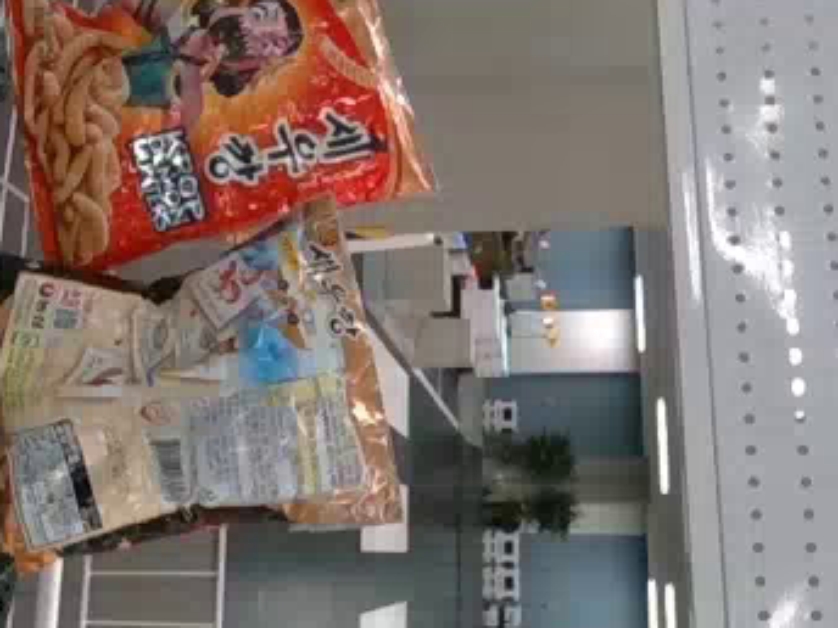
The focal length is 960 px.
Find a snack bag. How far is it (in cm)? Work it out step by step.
Position in the image: (232, 91)
Opposite edges: (25, 125), (392, 59)
Span in the image = sqrt((392 - 25)^2 + (125 - 59)^2) = 373 px
True span: about 20.1 cm
Distance = focal length * true span / span in the image = 960 * 20.1 / 373 = 51.7 cm
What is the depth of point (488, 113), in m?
1.799
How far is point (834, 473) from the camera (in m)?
0.476
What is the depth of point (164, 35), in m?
0.497
